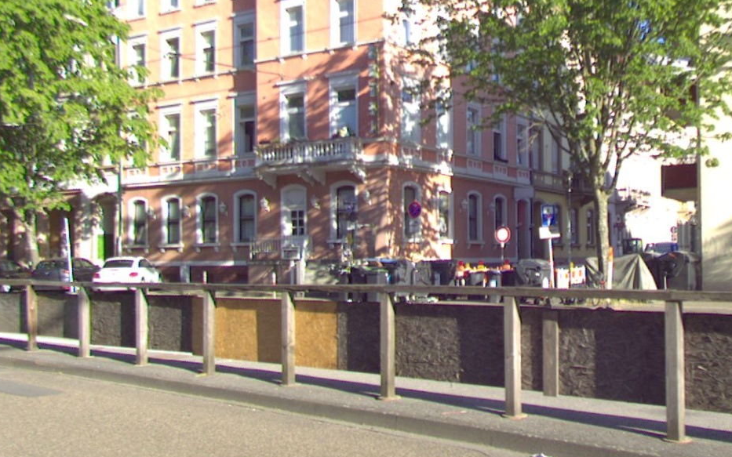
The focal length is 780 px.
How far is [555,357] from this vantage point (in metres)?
6.01

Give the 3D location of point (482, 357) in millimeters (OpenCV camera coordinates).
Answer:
(992, 1063, 6585)

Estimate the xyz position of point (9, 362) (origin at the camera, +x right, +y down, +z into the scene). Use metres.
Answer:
(-5.22, 1.94, 12.35)

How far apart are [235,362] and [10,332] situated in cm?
538

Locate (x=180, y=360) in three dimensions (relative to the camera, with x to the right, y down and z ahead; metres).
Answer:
(-2.21, 1.56, 9.82)

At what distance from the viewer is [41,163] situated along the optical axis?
1396 inches

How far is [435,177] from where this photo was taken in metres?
32.6

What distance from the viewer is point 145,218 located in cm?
3879

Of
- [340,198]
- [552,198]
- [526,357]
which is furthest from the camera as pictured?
[552,198]

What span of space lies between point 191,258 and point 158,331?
1076 inches

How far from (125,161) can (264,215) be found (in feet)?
22.9

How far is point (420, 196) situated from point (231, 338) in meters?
23.3

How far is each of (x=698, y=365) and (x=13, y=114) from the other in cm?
3081

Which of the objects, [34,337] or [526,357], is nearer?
[526,357]

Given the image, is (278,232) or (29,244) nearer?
(278,232)

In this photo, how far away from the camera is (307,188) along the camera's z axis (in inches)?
1248

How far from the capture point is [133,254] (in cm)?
3948

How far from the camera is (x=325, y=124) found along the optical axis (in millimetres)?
31767

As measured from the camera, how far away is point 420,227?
3188 centimetres

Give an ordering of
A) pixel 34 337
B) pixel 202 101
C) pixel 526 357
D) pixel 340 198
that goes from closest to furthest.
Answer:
pixel 526 357 → pixel 34 337 → pixel 340 198 → pixel 202 101

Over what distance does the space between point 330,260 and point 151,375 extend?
2116 centimetres

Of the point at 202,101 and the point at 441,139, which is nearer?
the point at 441,139

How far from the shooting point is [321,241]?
31796 millimetres
